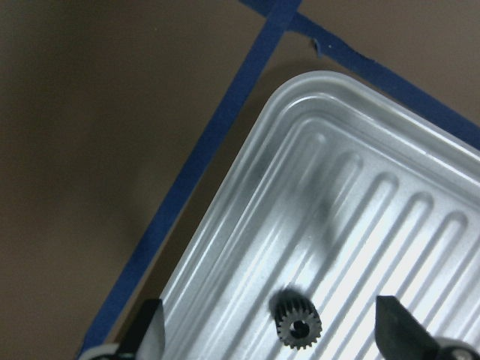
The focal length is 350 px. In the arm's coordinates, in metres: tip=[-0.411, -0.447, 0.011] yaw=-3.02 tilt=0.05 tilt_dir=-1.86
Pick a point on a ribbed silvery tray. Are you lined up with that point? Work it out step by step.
Ribbed silvery tray: pixel (346, 204)
Going straight down, the gripper lands at: (264, 295)
Offset right in the image ≈ 0.040 m
Offset up in the image ≈ 0.045 m
Image right, in the arm's axes = (cos(yaw), sin(yaw)) = (cos(-3.02), sin(-3.02)) = (-0.993, -0.121)
Image up, in the arm's axes = (-sin(yaw), cos(yaw)) = (0.121, -0.993)
Move = offset right * image right + offset up * image up = 0.040 * (-0.993, -0.121) + 0.045 * (0.121, -0.993) = (-0.034, -0.050) m
Goal = tip + move = (-0.411, -0.447) + (-0.034, -0.050) = (-0.445, -0.497) m
Distance to move = sqrt((-0.034)^2 + (-0.050)^2) = 0.060 m
Lined up (within 0.02 m)? 0.060 >= 0.02, so no
